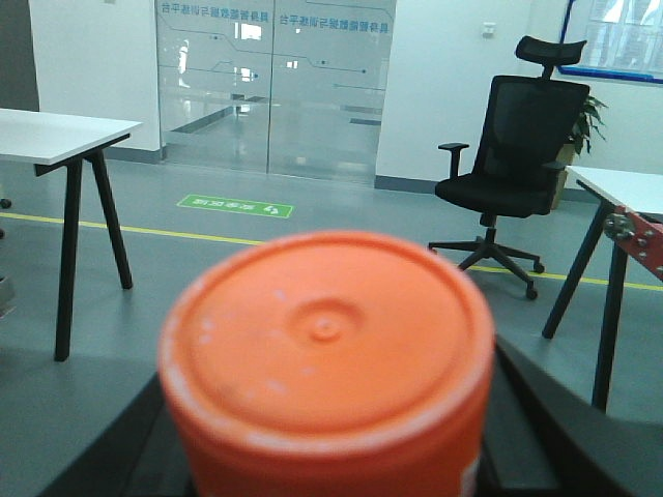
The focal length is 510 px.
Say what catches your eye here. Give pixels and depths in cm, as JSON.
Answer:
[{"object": "orange capacitor", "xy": [325, 352], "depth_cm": 7.5}]

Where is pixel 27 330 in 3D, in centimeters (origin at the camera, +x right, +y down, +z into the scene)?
(-111.6, 37.2, 190.4)

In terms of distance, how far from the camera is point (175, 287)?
2306mm

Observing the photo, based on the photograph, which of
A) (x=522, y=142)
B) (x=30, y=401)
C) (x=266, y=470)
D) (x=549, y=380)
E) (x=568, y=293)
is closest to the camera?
(x=266, y=470)

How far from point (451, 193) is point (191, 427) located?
100.29 inches

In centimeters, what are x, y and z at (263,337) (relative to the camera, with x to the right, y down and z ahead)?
(-1.0, 1.6, 7.7)

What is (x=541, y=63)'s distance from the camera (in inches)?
105.16

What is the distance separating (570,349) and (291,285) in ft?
7.553

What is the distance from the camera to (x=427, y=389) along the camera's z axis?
0.227 ft

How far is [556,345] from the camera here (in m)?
2.138

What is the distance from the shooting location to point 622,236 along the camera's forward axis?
50.41 inches

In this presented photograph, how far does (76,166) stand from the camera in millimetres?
1666

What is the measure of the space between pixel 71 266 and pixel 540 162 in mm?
2170

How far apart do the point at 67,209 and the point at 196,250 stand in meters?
1.011

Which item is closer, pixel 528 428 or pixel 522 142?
pixel 528 428

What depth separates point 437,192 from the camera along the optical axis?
2588mm

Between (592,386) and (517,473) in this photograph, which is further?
(592,386)

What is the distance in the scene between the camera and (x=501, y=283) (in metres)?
2.659
